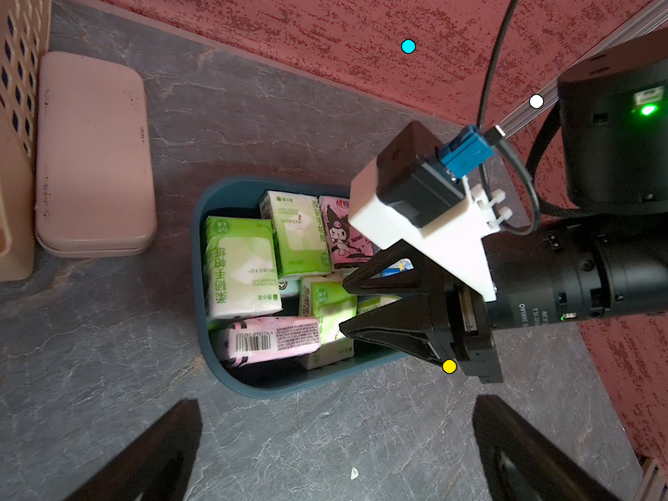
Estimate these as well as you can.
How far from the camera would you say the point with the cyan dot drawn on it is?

19.0 inches

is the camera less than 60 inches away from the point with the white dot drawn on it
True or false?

true

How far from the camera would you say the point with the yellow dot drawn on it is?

7.4 inches

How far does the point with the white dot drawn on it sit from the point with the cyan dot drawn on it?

16.2 inches

